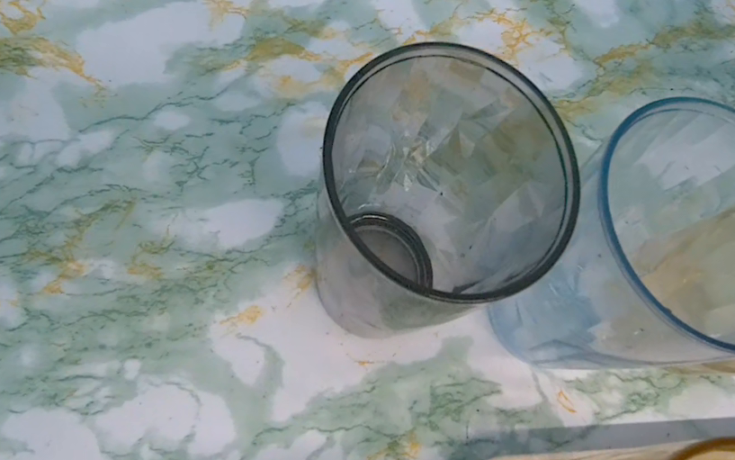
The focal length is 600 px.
What distance is the surface at (x=8, y=184) from the camera at? -> 30.4 cm.
Work out how far the surface at (x=251, y=4) is from the camera's viewpoint. -> 36.3 cm.
In this picture, how far from the camera is the surface at (x=275, y=137)? -> 34.0 cm.
camera to the surface at (x=584, y=444) distance pls -> 32.3 cm.
Kindly provide the distance between the surface at (x=275, y=137) and the surface at (x=112, y=17). -> 11.9 cm.
How far from the camera would you say the surface at (x=112, y=17) is? -> 34.3 cm.
The surface at (x=584, y=444) from the surface at (x=111, y=170), distance? -> 28.0 cm.
Does the surface at (x=111, y=170) lie beyond 40 cm of the camera? -> Nope.
